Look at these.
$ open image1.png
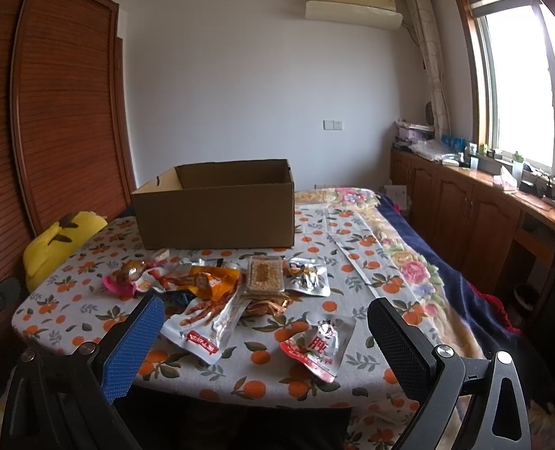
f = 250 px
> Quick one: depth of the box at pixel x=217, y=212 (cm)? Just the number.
41.3
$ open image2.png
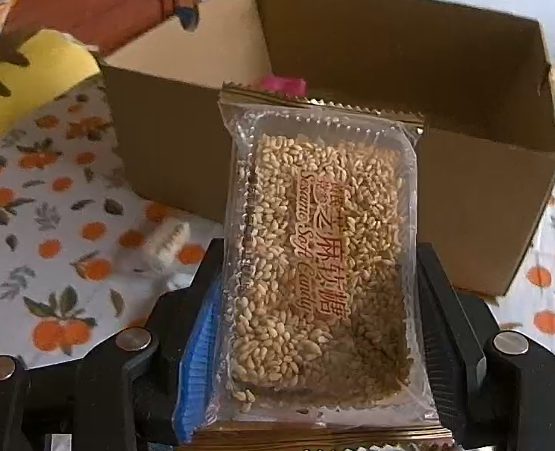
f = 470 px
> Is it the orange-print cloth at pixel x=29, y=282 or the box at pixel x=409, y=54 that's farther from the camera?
box
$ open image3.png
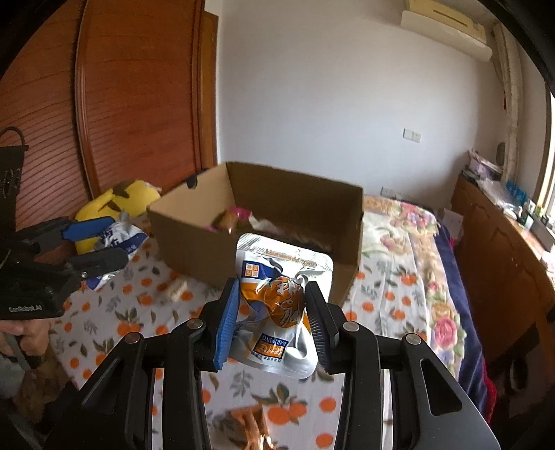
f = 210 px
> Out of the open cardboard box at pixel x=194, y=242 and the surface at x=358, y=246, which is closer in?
surface at x=358, y=246
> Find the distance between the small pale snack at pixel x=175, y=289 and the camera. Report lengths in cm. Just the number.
29.8
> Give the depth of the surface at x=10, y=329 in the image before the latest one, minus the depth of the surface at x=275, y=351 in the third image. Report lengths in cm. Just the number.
17.9
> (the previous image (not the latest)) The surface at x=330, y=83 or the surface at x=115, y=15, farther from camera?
surface at x=115, y=15
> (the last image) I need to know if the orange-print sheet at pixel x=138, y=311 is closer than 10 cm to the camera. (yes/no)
no
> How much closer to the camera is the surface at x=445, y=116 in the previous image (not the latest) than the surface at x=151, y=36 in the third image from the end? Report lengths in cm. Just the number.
113.3
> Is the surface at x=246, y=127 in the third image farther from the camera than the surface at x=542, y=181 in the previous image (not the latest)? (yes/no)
yes
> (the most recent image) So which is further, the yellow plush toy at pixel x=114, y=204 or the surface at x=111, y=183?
surface at x=111, y=183
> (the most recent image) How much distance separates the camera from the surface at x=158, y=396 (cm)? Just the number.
16.5
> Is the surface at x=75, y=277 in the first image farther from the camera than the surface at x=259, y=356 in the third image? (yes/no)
yes
